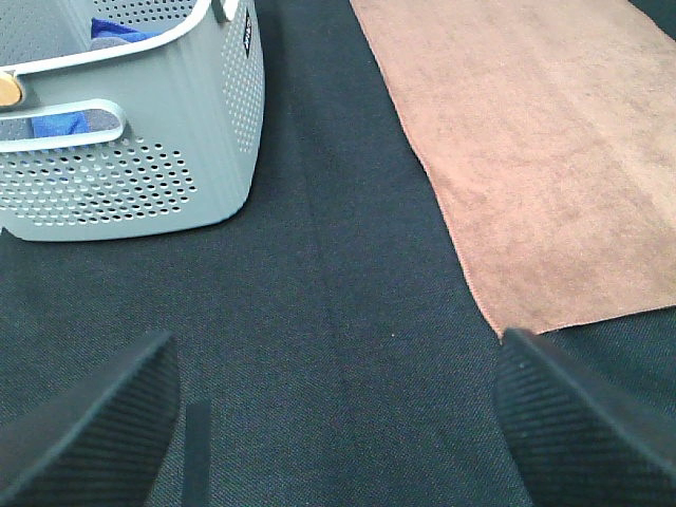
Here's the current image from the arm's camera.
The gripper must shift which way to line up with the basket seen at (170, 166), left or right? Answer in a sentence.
The side of the gripper that the basket seen at (170, 166) is on is the left.
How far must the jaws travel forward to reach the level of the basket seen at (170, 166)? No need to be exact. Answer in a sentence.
The forward offset of the basket seen at (170, 166) from the gripper's fingertips along the gripper's pointing direction is 31 centimetres.
